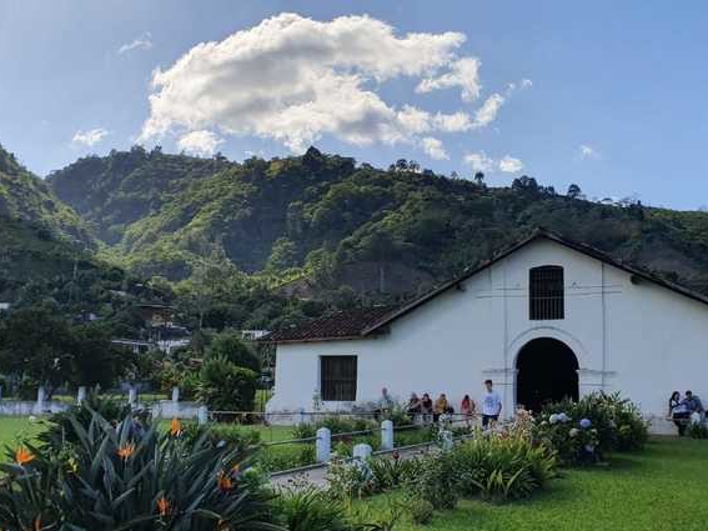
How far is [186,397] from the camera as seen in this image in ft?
110

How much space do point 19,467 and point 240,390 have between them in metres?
21.6

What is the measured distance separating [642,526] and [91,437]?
19.1 feet

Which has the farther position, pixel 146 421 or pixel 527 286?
pixel 527 286

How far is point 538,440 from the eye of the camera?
11.8 metres

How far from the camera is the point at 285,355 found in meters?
24.0

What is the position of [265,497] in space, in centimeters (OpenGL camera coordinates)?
(-55, -145, -466)

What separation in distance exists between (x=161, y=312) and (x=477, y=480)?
7381cm

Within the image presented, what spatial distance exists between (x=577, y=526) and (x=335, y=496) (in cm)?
268

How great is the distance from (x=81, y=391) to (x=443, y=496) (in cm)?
1871

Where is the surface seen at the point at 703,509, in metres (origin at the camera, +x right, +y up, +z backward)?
(4.14, -2.88, -8.56)

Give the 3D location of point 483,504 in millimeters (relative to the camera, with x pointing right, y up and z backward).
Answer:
(1623, -2975, -9174)

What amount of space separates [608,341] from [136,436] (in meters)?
16.7

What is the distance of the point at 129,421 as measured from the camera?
15.5 feet

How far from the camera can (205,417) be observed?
21279 millimetres

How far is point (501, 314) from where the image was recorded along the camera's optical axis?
816 inches

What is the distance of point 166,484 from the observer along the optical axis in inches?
171

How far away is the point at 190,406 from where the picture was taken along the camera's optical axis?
89.1 feet

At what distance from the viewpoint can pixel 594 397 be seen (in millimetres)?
13661

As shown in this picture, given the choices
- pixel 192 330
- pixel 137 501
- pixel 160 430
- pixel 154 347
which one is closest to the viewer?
pixel 137 501

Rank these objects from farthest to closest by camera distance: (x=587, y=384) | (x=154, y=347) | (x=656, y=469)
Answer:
(x=154, y=347) → (x=587, y=384) → (x=656, y=469)

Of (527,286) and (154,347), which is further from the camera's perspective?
(154,347)

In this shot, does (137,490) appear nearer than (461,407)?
Yes
